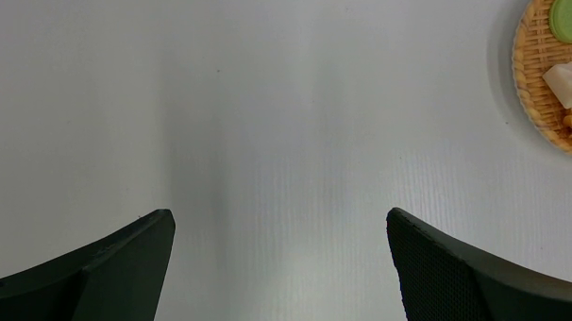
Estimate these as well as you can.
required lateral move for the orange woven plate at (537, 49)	Right.
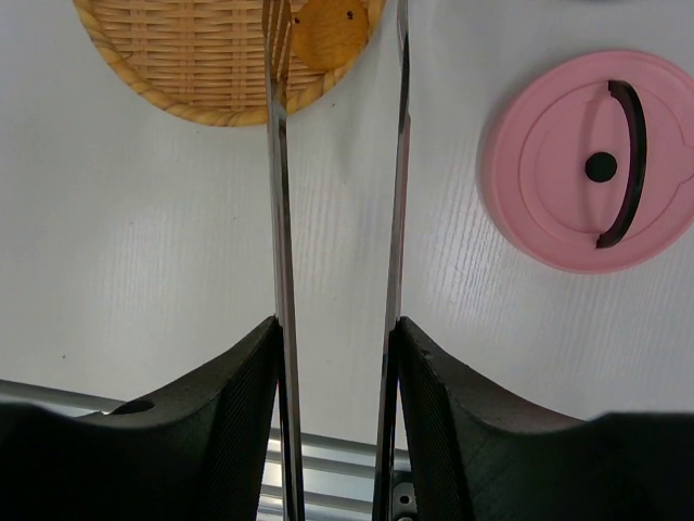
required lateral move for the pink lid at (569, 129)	Right.
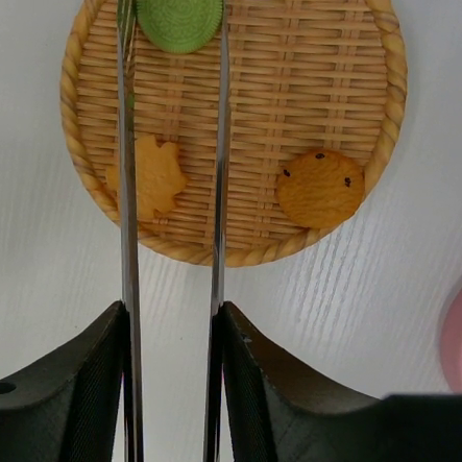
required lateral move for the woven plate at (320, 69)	Right.
